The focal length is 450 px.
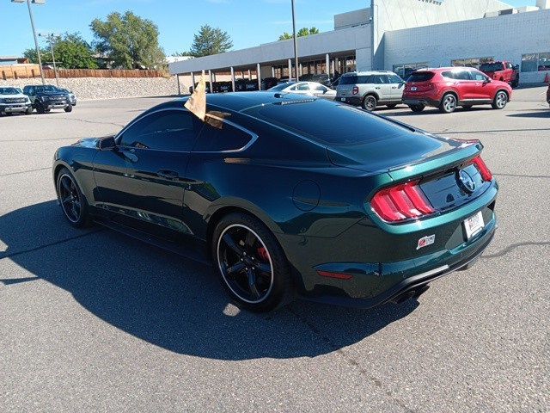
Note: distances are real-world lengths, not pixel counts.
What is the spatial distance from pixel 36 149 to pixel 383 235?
12.3 meters

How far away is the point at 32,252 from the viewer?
4.68 meters

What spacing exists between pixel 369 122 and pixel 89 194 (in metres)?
3.09

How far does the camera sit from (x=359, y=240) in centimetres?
265

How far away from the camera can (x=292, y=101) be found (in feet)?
12.9

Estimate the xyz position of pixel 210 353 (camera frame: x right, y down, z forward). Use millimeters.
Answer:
(-407, 933, 2844)

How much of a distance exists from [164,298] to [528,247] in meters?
3.36

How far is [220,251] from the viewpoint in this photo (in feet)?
11.3

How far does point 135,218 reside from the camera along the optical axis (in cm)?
421

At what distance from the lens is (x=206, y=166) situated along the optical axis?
3.44m

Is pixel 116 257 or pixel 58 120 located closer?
pixel 116 257

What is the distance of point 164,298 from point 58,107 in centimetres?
3015

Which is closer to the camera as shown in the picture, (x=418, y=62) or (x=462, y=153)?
(x=462, y=153)

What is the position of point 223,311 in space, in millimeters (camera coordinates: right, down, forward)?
(-390, 790, 3352)

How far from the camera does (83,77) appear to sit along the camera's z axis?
70500 mm

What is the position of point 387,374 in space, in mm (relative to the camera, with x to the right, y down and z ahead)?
(642, 961, 2557)

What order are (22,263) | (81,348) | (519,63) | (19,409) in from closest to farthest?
(19,409), (81,348), (22,263), (519,63)

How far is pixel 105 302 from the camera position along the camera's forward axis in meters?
3.55

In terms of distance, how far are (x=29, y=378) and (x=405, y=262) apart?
7.71ft

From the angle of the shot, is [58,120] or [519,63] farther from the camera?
[519,63]

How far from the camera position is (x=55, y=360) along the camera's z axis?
285 cm

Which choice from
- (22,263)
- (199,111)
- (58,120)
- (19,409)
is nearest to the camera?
(19,409)

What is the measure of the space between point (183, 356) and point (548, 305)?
8.40ft
